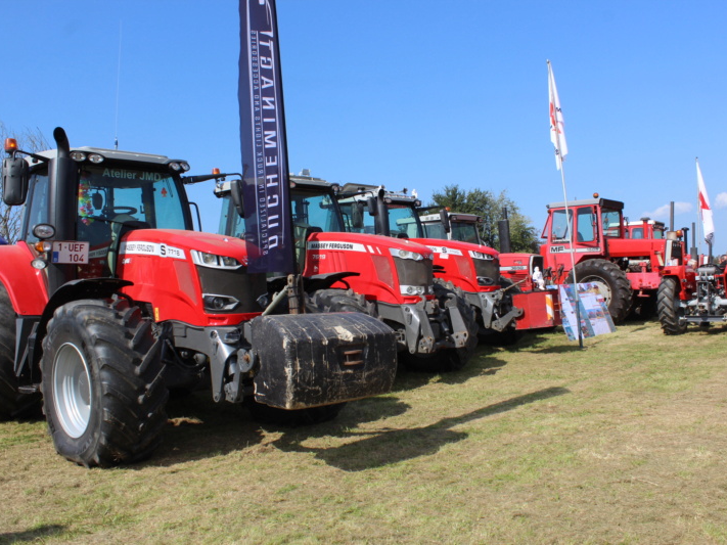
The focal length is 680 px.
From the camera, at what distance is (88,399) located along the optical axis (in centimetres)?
467

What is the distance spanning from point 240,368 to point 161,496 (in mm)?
914

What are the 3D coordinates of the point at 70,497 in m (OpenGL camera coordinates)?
(-1.65, -1.26, -3.85)

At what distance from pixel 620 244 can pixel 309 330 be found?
11.5 metres

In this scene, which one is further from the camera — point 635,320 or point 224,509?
point 635,320

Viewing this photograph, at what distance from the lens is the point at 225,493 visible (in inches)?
152

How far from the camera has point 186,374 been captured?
4806 millimetres

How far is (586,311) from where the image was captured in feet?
33.9

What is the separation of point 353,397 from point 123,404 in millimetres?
1397

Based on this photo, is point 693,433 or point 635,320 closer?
point 693,433

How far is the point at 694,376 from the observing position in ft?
23.8

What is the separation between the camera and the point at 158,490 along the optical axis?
3.93 m

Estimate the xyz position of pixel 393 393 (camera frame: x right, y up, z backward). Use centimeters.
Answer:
(31, -125, -703)

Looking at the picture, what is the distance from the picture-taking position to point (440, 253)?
994 cm

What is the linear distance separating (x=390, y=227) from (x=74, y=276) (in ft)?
18.9

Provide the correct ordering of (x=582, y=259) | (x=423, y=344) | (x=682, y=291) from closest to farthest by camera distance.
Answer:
(x=423, y=344)
(x=682, y=291)
(x=582, y=259)

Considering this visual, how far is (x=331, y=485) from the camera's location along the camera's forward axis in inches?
158

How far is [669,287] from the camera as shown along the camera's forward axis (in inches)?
438

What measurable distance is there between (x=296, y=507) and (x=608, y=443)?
232cm

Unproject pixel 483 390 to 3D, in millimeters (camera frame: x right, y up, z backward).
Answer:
(1239, -1217, -6979)

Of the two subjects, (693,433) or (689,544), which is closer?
(689,544)

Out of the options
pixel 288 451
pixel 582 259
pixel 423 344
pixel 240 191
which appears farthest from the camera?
pixel 582 259

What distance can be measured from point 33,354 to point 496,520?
3.63 metres
